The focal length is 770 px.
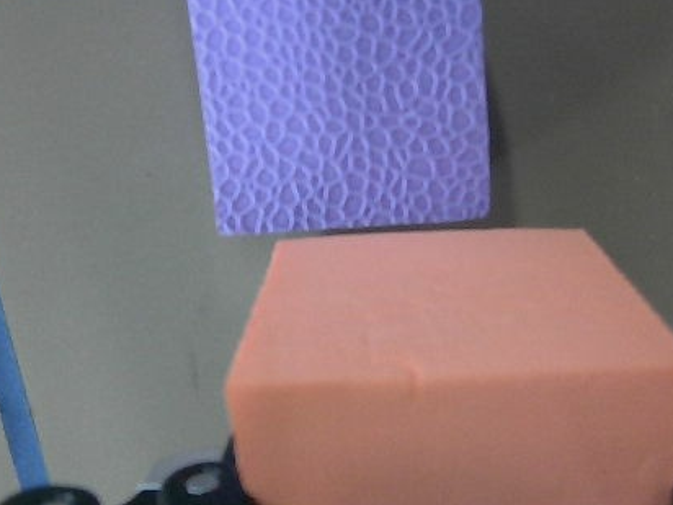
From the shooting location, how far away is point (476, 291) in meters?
0.129

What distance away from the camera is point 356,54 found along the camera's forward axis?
0.153 meters

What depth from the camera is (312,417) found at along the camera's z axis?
4.22 inches

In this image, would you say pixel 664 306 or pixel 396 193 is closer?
pixel 396 193

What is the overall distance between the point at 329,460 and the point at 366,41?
0.084 m

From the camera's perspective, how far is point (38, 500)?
0.352ft

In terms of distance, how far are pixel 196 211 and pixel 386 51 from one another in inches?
3.78

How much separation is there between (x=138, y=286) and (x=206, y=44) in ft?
0.333

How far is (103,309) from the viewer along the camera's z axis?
23.8 cm

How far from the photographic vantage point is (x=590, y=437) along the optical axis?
108 mm

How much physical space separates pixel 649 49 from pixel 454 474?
15.1 centimetres

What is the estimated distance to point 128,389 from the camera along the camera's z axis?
0.244 meters

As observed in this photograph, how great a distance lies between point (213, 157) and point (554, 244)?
0.237 ft

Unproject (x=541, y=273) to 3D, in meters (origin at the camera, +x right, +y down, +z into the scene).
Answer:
(0.037, 0.004, 0.137)

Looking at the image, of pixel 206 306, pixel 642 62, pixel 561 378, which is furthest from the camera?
pixel 206 306

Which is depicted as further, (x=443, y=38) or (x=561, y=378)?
(x=443, y=38)

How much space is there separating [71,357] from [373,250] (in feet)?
0.446

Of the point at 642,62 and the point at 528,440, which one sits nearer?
the point at 528,440

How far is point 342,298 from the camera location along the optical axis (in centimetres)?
12.8

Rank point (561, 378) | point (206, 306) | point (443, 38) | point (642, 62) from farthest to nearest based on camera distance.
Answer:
point (206, 306)
point (642, 62)
point (443, 38)
point (561, 378)

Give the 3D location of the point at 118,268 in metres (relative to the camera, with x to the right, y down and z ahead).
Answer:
(-0.065, 0.005, 0.234)

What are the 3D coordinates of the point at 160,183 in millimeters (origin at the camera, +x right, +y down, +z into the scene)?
(-51, -20, 227)

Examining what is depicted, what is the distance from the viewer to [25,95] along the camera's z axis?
224 mm
